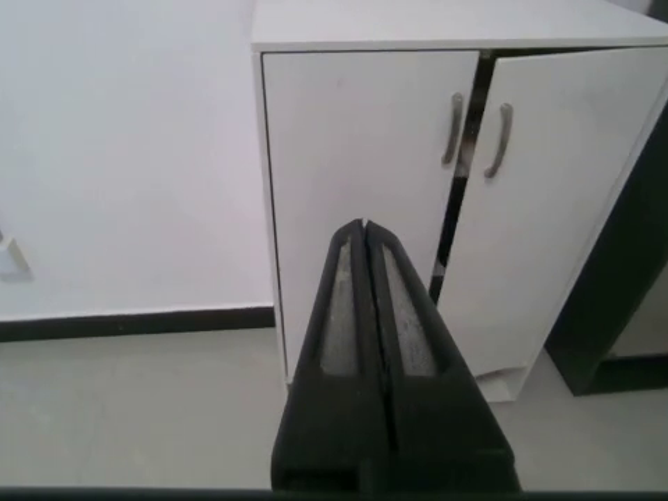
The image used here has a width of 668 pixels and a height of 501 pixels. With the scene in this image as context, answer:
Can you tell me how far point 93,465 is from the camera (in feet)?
3.292

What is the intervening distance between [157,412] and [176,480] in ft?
0.724

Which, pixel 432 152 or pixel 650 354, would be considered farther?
pixel 650 354

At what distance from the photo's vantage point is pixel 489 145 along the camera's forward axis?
0.669 m

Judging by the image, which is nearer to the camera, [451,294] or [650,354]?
[451,294]

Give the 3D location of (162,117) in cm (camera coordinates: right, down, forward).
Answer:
(-34.4, -26.6, 89.9)

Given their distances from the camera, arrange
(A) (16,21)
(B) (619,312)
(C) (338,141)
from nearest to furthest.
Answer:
(C) (338,141)
(A) (16,21)
(B) (619,312)

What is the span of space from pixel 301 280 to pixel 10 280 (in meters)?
0.819

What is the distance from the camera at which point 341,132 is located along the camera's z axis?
0.620 meters

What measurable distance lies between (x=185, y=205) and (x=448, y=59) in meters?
0.678

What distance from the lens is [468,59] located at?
0.584 meters

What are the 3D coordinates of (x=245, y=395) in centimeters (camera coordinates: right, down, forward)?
(-22.6, 37.1, 114.4)

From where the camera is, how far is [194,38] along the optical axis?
0.817 m

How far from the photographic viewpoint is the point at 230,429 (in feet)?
3.544

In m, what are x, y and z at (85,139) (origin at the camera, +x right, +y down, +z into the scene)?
(-0.505, -0.225, 0.908)

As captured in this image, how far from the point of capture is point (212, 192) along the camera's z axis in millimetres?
1018

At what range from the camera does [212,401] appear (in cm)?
112.8

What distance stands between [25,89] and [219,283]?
594mm

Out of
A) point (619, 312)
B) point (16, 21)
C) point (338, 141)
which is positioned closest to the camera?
point (338, 141)

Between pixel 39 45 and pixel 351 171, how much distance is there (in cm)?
61.6

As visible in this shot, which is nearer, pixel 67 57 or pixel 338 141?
pixel 338 141

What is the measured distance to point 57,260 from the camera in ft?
3.575

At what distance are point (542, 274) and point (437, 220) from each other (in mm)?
267
